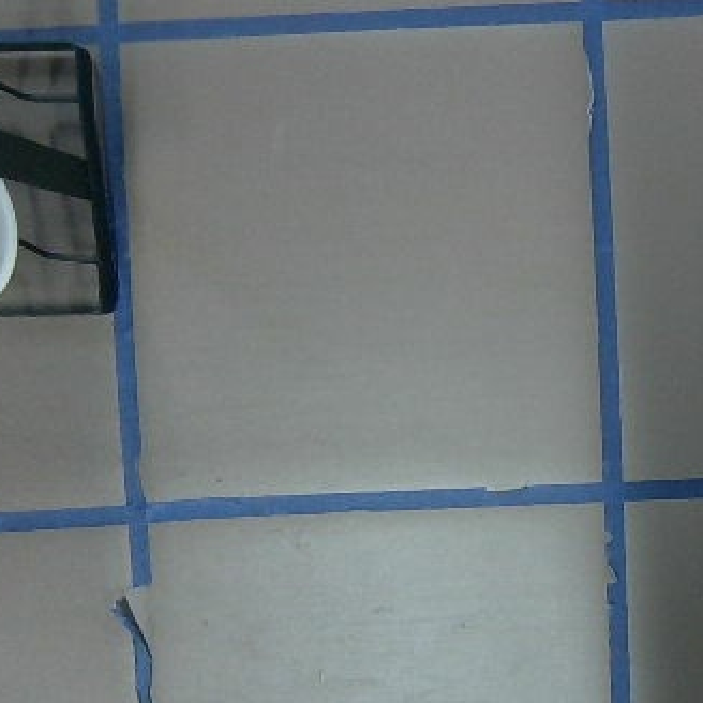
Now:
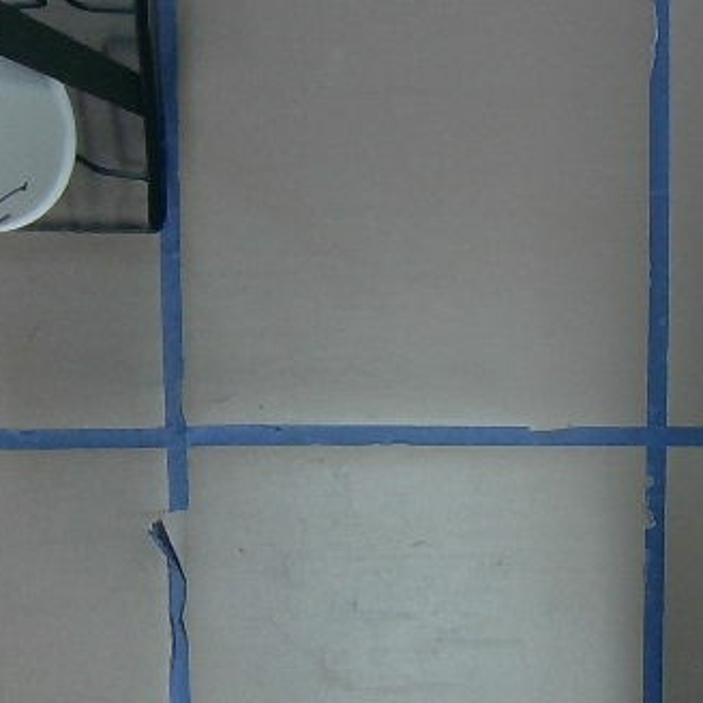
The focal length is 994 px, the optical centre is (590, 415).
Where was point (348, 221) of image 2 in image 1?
[297, 293]
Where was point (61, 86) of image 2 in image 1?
[0, 181]
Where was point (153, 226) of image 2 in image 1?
[105, 307]
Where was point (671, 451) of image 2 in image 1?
[630, 505]
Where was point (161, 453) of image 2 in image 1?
[123, 530]
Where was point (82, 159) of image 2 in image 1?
[31, 247]
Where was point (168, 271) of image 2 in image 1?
[122, 350]
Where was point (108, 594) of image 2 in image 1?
[75, 674]
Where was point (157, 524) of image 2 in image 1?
[121, 601]
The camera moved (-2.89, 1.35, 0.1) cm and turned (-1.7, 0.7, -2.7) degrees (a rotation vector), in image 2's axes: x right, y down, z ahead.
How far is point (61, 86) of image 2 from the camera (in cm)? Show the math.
Match in image 1: (0, 181)
Lens distortion: small
Without the rotation = (0, 181) rotated by (1.7, -0.7, 2.7) degrees = (-9, 119)
Disparity in x = -9 - 61 = -70 px
Pixels from centre = -9 - 590 = -599 px
Depth = (focal length * move right - pixels from centre * move ahead) / disparity = (994 * (-2.89) - (-599) * 0.1) / (-70) = (-2872.66 - (-59.9)) / (-70) = -2812.76 / (-70) = 40.2 cm
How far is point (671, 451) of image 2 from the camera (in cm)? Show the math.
Match in image 1: (630, 505)
Lens distortion: small
Without the rotation = (630, 505) rotated by (1.7, -0.7, 2.7) degrees = (614, 477)
Disparity in x = 614 - 671 = -57 px
Pixels from centre = 614 - 590 = 24 px
Depth = (focal length * move right - pixels from centre * move ahead) / disparity = (994 * (-2.89) - 24 * 0.1) / (-57) = (-2872.66 - 2.4) / (-57) = -2875.06 / (-57) = 50.4 cm
